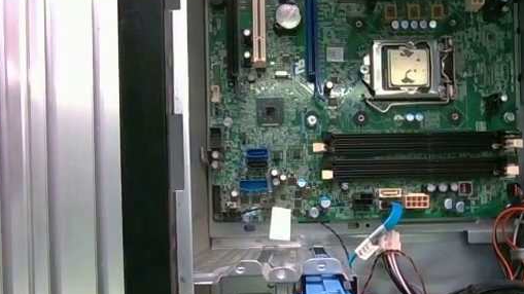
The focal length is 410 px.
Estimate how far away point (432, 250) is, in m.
0.34
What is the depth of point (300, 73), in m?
0.32
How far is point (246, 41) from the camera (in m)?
0.32
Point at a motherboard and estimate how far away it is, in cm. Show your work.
Position in the image: (363, 77)
Opposite edges: (209, 87), (515, 87)
Size in pixels = 515 - 209 = 306 px
Real size ≈ 24.5 cm
Depth = focal length * real size / size in pixels = 410 * 24.5 / 306 = 32.8 cm
